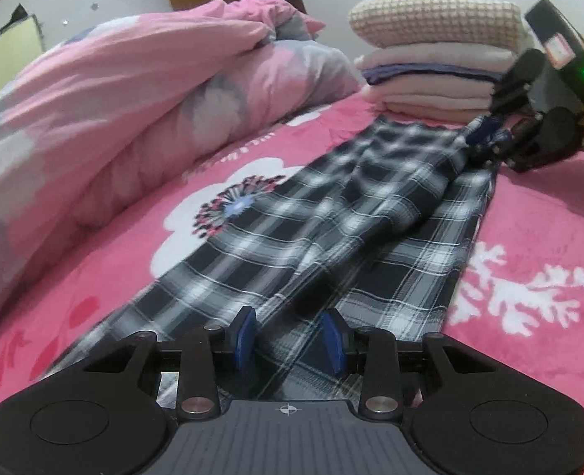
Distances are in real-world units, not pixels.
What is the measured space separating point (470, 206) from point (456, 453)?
22.3cm

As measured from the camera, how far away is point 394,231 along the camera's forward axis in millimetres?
217

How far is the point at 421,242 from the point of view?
210 mm

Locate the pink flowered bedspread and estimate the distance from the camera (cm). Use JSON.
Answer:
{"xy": [538, 226], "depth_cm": 18.2}

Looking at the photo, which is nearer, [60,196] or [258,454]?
[258,454]

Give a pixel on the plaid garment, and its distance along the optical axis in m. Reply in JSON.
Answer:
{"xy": [330, 226], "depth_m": 0.250}

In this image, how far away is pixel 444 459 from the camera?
40mm

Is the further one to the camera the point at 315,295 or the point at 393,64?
the point at 393,64

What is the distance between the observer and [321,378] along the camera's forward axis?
0.14 m

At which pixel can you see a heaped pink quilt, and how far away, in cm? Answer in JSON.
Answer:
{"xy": [142, 92], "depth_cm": 40.3}

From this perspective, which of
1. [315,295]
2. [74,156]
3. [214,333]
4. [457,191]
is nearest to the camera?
[214,333]

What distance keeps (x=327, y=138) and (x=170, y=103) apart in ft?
0.91

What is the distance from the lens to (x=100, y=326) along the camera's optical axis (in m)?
0.23

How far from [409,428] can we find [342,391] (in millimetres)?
89

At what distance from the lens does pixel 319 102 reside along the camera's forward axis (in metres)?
0.72

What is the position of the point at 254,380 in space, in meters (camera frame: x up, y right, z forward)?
(-0.074, -0.020, 0.149)

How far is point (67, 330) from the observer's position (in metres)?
0.26

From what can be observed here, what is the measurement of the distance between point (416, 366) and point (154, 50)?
1.672ft

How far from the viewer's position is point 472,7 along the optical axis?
27.9 centimetres

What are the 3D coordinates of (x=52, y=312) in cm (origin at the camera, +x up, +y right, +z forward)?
(-9.3, -30.2, 30.0)
